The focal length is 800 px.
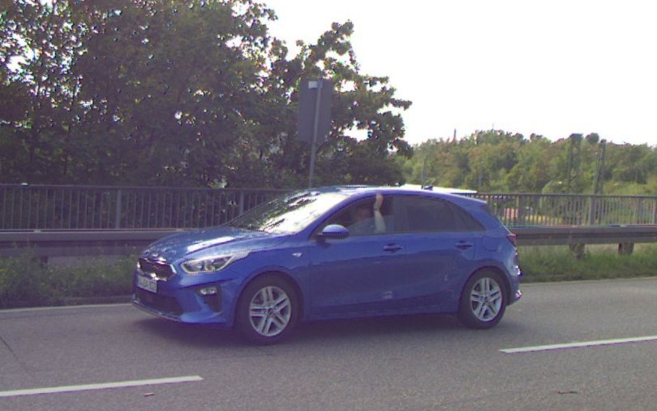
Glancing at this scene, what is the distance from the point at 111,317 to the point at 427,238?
3.34m

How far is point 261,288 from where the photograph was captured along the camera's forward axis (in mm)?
7352

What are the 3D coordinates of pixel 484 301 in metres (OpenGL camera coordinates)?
(1.59, -0.97, -8.93)

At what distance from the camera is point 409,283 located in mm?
8362

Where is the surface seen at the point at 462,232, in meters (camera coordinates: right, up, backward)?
(1.36, -0.27, -8.81)

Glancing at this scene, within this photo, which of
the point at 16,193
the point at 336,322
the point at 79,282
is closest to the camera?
the point at 336,322

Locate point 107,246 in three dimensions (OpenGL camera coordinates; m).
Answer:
(-2.81, -0.52, -9.94)

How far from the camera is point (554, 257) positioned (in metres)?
14.3

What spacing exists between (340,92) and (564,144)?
20.6m

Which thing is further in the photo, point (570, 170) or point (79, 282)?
point (570, 170)

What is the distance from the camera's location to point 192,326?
775cm

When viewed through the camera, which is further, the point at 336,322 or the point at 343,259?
the point at 336,322

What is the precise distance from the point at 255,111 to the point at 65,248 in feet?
19.7

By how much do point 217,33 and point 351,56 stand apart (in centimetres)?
535

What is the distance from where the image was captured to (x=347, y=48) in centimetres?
2052

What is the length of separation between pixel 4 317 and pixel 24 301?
1.05m

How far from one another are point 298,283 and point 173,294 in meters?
1.29

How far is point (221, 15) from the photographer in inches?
517

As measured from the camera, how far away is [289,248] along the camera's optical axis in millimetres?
7516

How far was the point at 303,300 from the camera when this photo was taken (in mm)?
7679

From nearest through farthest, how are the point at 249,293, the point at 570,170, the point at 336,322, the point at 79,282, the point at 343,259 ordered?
the point at 249,293 < the point at 343,259 < the point at 336,322 < the point at 79,282 < the point at 570,170

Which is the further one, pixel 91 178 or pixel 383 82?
pixel 383 82

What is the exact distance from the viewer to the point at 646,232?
16330mm
